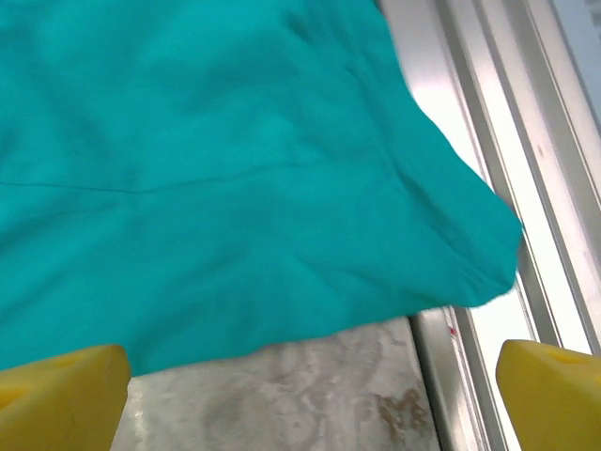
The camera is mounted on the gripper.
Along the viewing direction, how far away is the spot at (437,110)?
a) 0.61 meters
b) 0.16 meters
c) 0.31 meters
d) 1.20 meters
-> b
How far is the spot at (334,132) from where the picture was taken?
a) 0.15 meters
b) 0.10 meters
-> a
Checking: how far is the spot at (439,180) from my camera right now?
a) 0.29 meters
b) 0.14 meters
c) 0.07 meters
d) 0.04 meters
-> b
